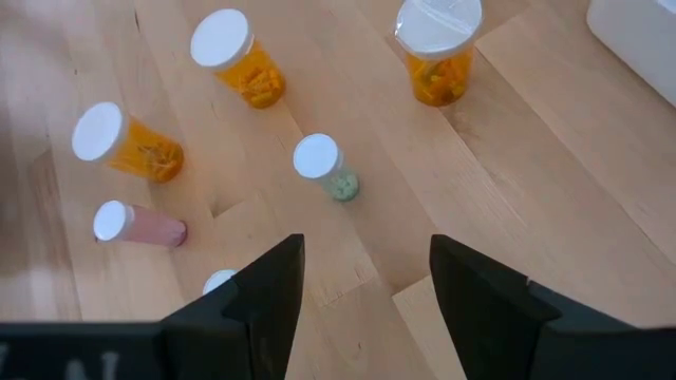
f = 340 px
What planar nudge makes the fingers point straight at the bottle at (320, 167)?
Answer:
Slide 1.9 centimetres left and 0.1 centimetres up.
Where's the round white cap at (113, 217) relative to the claw, left or right?
Answer:
I'd say left.
How far forward until the jaws are level with the bottle at (320, 167)?
Answer:
The bottle at (320, 167): 8.2 centimetres.
Estimate how much forward motion is left before the fingertips come level with the round white cap at (113, 217).
Answer:
The round white cap at (113, 217) is 10.2 centimetres ahead.
